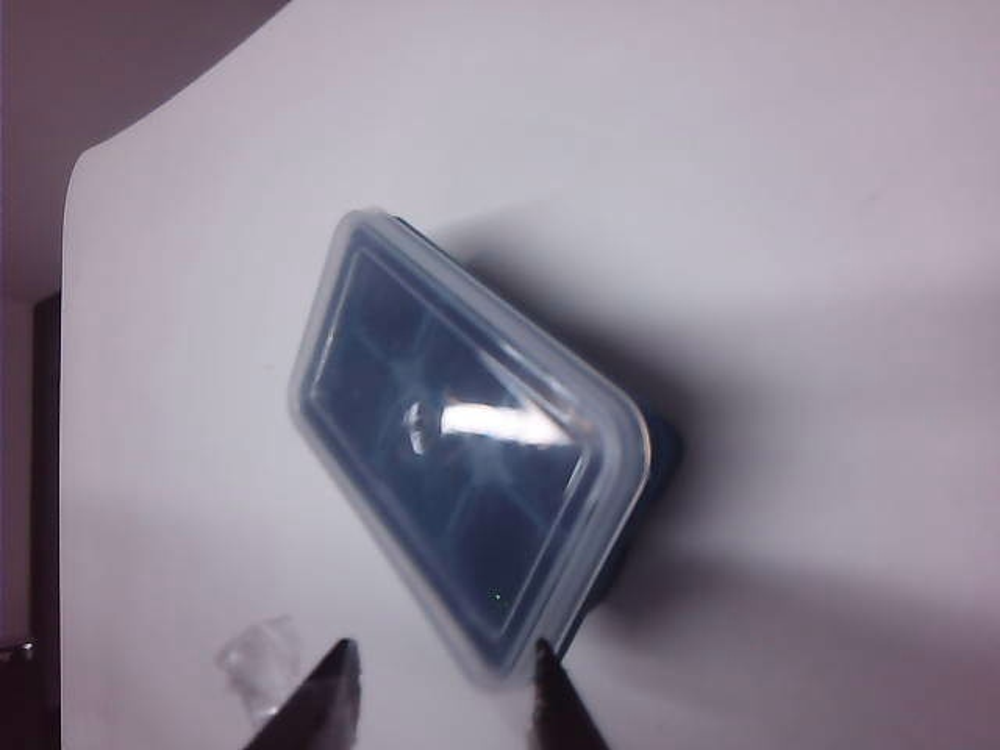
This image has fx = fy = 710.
Is the lid within 4 cm of the gripper's line of approach?
A) No
B) Yes
Answer:
B) Yes
How far does the lid lie from the point of view of this shot?
A) 16.6 cm
B) 30.2 cm
C) 100.0 cm
D) 55.0 cm
Answer:
A) 16.6 cm
